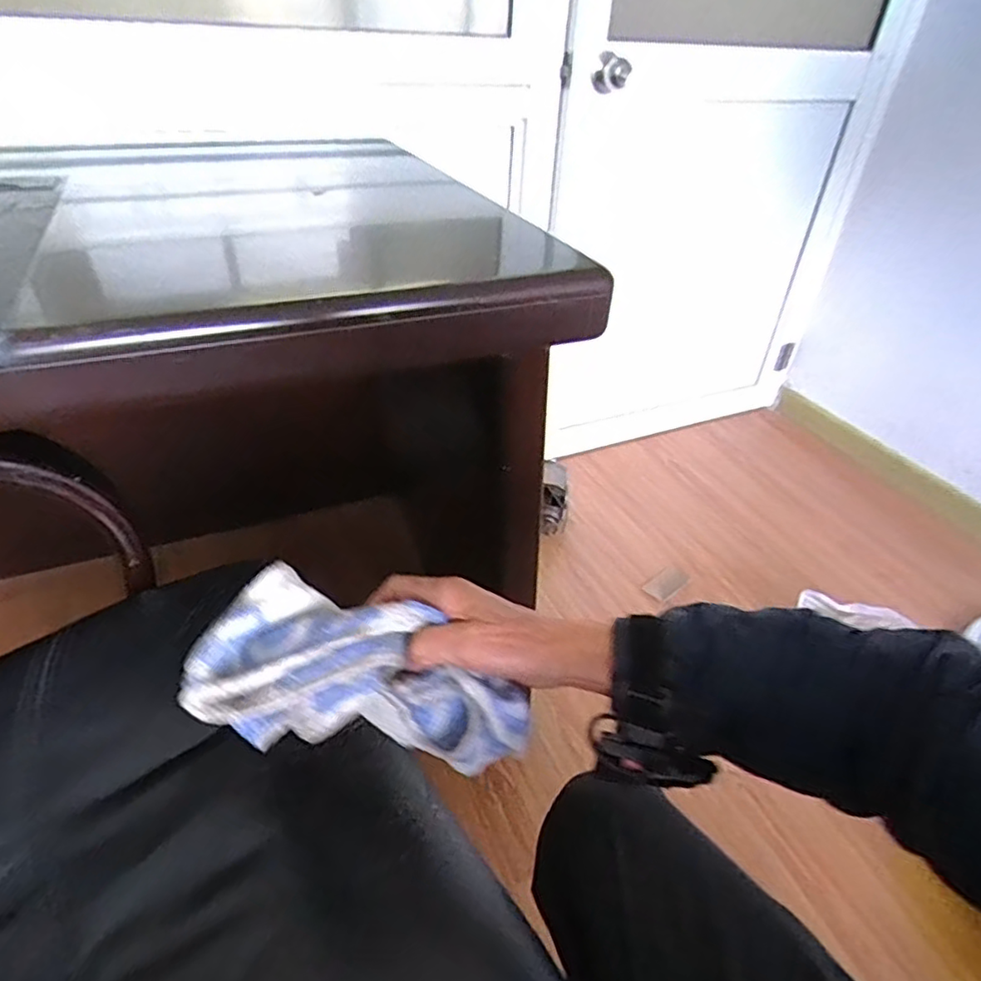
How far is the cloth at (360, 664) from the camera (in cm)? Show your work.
Edges: (200, 635), (529, 733)
Real size ≈ 22.5 cm
Size in the image = √((529 - 200)² + (733 - 635)²) = 343 px
Focal length ≈ 620 px
Distance from the camera = focal length × real size / size in the image = 620 × 22.5 / 343 = 40.7 cm
